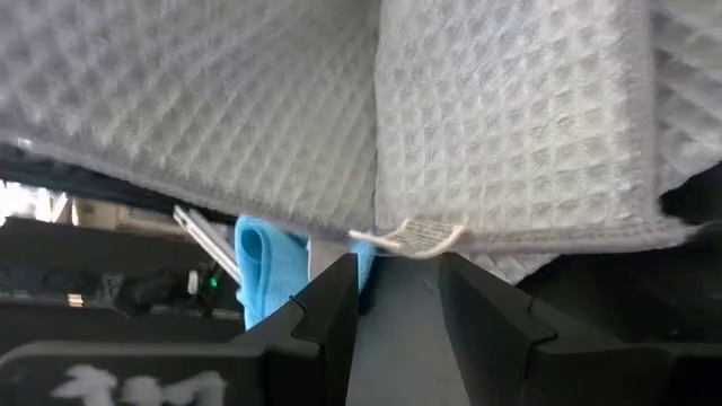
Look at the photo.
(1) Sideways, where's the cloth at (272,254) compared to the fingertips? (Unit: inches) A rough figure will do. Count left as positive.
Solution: +3
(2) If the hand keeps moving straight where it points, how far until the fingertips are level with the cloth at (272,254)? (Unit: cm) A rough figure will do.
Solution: 12
